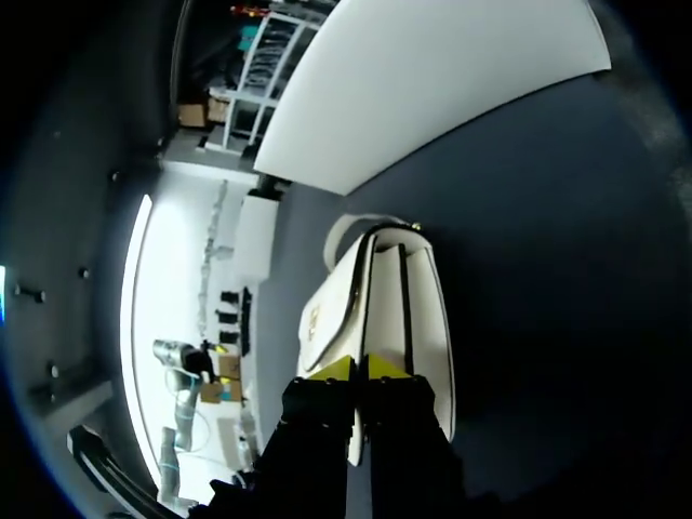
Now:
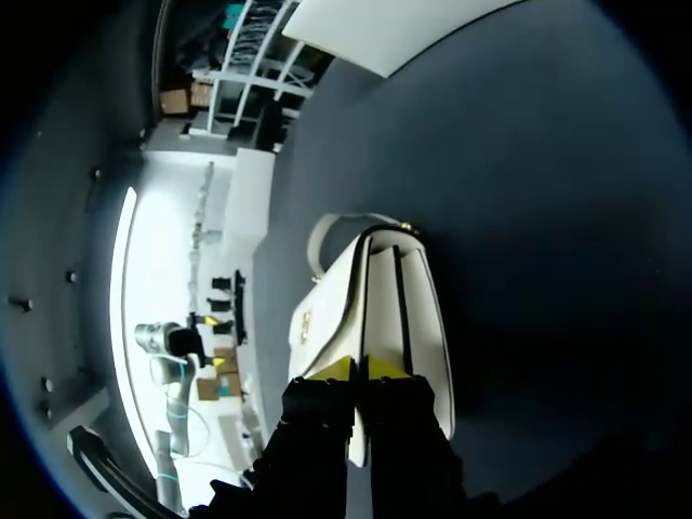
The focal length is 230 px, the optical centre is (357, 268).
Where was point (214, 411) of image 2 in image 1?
[214, 413]
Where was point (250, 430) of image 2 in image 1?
[246, 434]
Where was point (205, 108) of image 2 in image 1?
[222, 124]
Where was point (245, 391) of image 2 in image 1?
[246, 397]
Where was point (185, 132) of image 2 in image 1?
[201, 145]
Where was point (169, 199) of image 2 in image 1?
[183, 211]
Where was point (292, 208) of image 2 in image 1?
[286, 268]
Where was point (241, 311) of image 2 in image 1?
[247, 325]
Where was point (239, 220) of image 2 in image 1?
[245, 263]
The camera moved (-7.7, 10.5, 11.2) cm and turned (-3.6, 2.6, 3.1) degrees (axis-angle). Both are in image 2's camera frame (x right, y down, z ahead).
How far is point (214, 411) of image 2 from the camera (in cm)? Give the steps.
In image 1: (214, 413)
Lens distortion: too large to triangulate
Estimated depth ≈ 223.9 cm
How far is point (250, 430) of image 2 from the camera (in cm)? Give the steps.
In image 1: (246, 434)
Lens distortion: too large to triangulate
Estimated depth ≈ 209.3 cm
